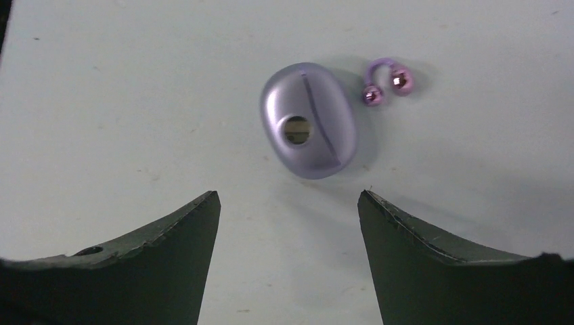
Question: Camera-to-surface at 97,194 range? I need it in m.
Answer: 0.180

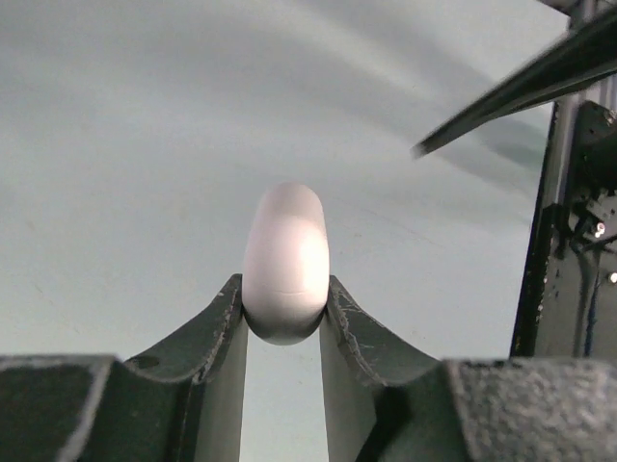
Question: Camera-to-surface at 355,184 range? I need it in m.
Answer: 0.436

